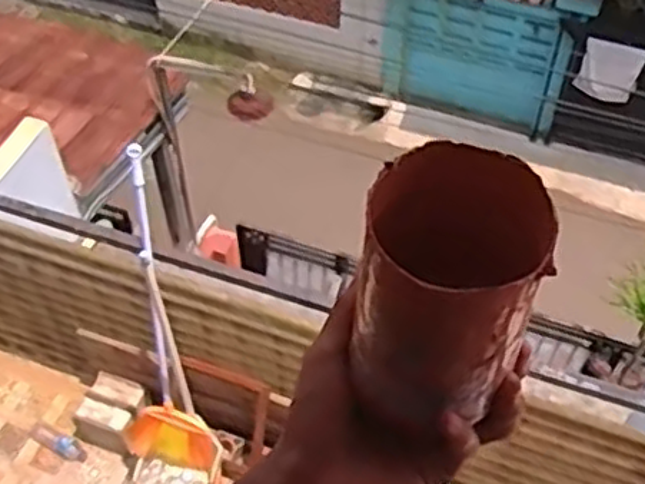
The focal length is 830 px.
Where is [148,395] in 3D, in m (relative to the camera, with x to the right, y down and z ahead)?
(-0.576, 0.508, 2.768)

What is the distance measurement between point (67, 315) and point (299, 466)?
2.467m

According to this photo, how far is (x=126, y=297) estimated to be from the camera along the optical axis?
2.561 meters

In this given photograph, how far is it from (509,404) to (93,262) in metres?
2.225

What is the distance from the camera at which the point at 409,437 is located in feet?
1.373

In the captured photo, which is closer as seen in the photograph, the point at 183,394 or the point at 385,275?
the point at 385,275

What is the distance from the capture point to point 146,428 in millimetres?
2702

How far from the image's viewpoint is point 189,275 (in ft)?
7.468

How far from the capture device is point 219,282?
2.328 meters

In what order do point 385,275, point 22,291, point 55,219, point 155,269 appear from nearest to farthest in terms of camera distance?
point 385,275, point 155,269, point 55,219, point 22,291

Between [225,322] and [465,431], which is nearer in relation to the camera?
[465,431]

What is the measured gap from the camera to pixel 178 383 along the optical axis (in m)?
2.620

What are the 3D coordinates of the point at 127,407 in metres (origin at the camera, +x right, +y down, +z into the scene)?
(-0.658, 0.559, 2.837)

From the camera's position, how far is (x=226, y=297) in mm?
2369

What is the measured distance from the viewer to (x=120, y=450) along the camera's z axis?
9.293ft

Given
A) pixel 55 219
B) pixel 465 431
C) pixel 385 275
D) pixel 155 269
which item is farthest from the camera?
pixel 55 219

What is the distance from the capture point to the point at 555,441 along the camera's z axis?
2239 mm

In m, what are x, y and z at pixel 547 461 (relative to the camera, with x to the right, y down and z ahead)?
(0.635, 0.621, 2.331)

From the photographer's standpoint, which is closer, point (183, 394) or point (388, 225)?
point (388, 225)

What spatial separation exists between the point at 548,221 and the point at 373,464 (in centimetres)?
15.8

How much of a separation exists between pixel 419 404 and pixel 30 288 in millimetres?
2505

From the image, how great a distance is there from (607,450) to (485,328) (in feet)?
6.529

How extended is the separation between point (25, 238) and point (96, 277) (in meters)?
0.246
